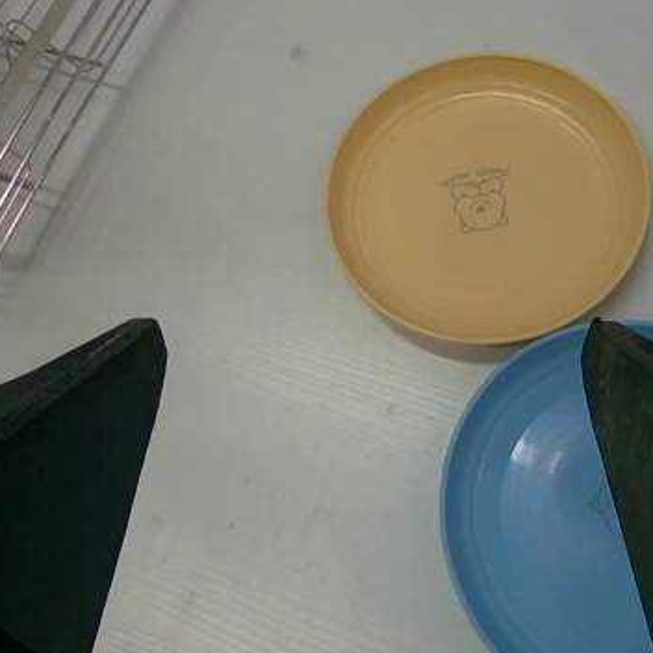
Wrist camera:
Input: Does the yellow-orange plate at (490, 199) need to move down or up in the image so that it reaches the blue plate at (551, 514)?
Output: Down.
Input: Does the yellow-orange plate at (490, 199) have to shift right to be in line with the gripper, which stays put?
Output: No.
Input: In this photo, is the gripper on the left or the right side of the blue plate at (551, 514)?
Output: Left.
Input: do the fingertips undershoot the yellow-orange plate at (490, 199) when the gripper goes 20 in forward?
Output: No.
